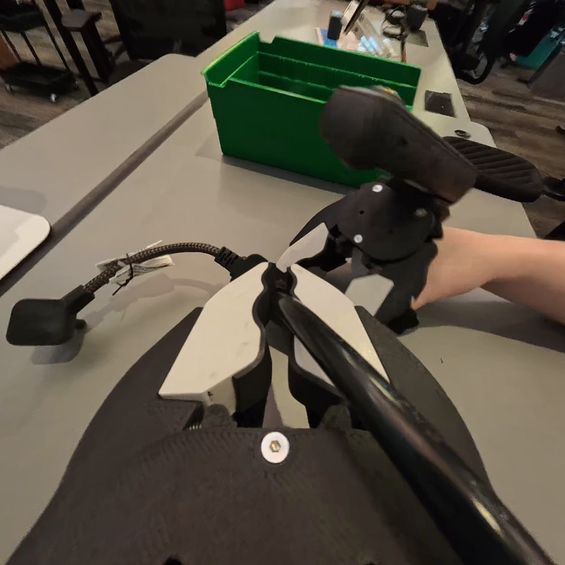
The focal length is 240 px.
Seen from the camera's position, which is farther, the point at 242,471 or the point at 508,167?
the point at 508,167

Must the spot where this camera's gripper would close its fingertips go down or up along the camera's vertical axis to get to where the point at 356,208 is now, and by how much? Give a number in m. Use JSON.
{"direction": "up", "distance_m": 0.050}

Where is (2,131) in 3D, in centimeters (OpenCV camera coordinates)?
(-175.2, -94.8, 148.4)

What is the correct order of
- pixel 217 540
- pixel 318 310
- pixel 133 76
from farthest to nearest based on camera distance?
pixel 133 76 → pixel 318 310 → pixel 217 540

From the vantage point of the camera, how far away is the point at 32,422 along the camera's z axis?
0.17m

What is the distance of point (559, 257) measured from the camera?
0.633ft

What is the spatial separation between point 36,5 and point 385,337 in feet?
8.84

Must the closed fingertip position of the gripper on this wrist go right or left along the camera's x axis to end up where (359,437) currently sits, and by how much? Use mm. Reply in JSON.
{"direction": "right", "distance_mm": 17}

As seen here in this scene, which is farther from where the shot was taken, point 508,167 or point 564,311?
point 508,167

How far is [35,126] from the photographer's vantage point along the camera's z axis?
1.53 metres

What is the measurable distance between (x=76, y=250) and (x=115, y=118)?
28.4 centimetres

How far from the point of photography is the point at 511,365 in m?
0.24

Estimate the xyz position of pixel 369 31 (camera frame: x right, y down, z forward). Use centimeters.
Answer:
(26.9, -77.4, 73.2)

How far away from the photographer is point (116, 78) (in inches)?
40.07

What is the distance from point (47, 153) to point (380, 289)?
1.533ft

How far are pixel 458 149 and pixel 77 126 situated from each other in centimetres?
64.3

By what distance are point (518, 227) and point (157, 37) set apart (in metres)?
1.58

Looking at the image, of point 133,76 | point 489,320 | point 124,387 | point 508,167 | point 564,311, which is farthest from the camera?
point 133,76

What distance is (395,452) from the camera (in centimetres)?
4.9

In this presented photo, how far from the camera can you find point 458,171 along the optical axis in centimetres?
14.1

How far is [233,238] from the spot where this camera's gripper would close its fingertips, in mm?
160

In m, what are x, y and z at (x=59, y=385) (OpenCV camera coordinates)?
(-0.176, 0.081, 0.187)

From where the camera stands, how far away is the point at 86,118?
0.39 meters

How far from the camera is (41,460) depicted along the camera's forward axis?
0.532 feet

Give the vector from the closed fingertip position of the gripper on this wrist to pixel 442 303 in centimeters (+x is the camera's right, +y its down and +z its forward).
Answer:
(18.1, 3.3, 12.3)

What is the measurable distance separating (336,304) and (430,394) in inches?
1.67
